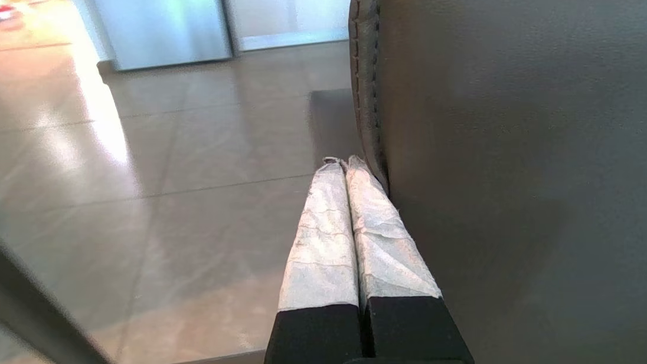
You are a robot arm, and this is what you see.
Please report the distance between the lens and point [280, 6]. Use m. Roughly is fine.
2.09 metres.

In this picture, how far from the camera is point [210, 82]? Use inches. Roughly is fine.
71 inches.

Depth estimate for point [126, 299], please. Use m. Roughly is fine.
0.89 metres.

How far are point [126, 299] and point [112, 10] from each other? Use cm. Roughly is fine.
152 centimetres.

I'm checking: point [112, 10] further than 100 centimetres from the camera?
Yes.

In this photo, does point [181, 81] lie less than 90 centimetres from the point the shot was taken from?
No.

